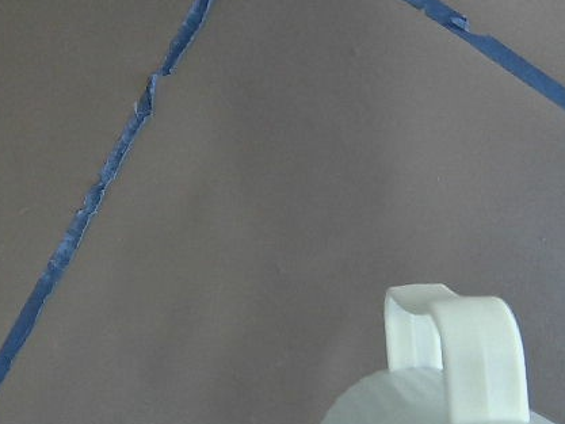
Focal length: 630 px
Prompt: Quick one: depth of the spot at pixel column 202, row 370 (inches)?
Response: 14.2 inches.

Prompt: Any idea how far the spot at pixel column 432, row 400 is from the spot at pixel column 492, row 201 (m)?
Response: 0.218 meters.

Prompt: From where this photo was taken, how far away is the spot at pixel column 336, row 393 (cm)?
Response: 37.3 centimeters.

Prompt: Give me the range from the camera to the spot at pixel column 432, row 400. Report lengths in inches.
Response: 6.6 inches.

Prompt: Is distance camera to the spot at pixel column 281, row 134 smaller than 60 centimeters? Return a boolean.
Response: True

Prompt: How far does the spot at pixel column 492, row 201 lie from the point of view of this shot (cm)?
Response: 36.2 centimeters.

